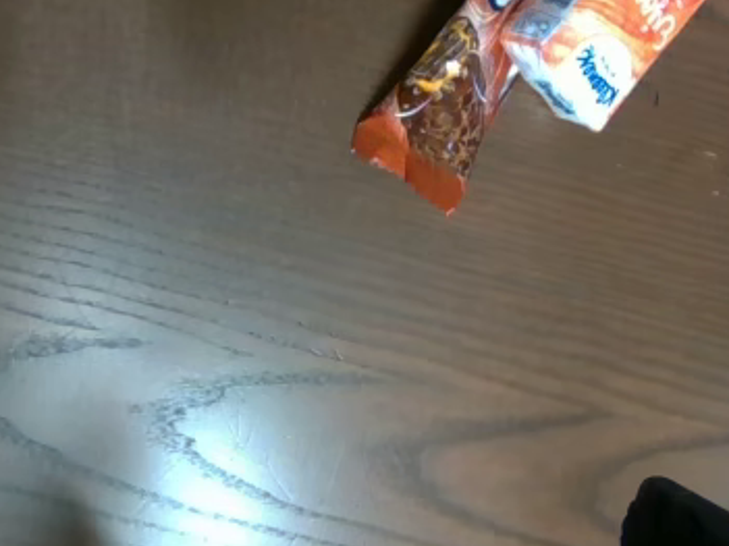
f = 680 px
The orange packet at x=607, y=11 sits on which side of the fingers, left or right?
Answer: The orange packet at x=607, y=11? right.
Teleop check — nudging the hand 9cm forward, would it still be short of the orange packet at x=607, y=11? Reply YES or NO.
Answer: YES
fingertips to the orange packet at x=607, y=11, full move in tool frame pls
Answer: You'd move 10.8cm to the right, 5.2cm up and 18.0cm forward.
